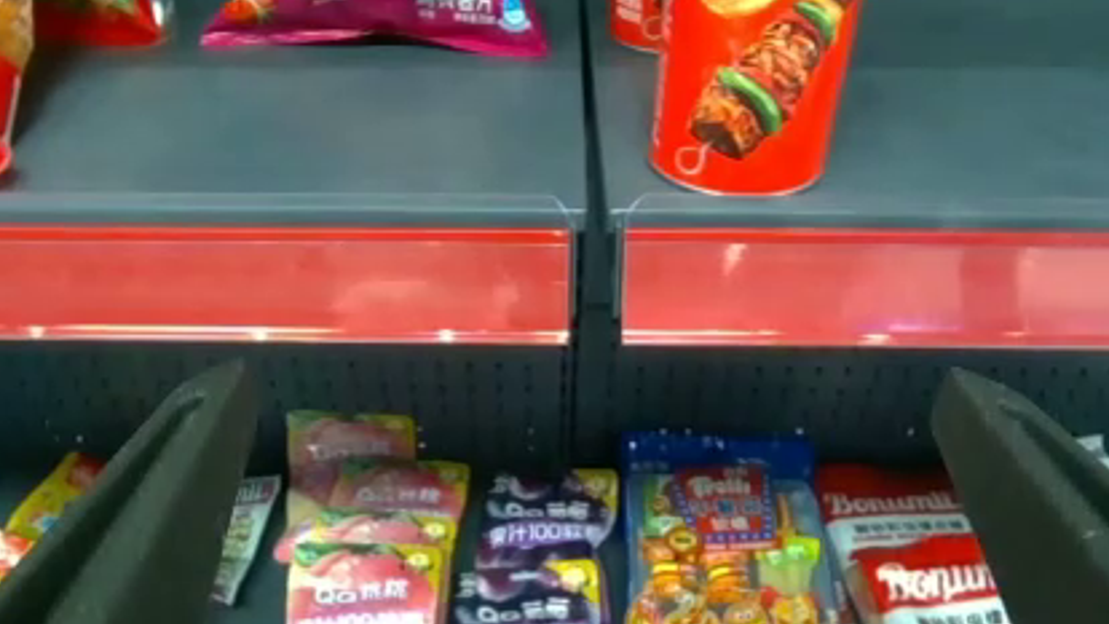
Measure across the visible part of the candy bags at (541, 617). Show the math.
True size: about 11.8 cm
Opposite edges: (450, 614), (608, 620)
Size in pixels = sqrt((608 - 450)^2 + (620 - 614)^2) = 158 px
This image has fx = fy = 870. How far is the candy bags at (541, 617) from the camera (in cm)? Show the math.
Distance from the camera = focal length * true size / size in pixels = 870 * 11.8 / 158 = 65.0 cm
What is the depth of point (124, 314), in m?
0.312
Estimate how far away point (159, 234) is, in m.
0.301
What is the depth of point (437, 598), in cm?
64.2
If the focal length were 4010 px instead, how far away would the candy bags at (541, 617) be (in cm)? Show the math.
Distance from the camera = focal length * true size / size in pixels = 4010 * 11.8 / 158 = 299.5 cm
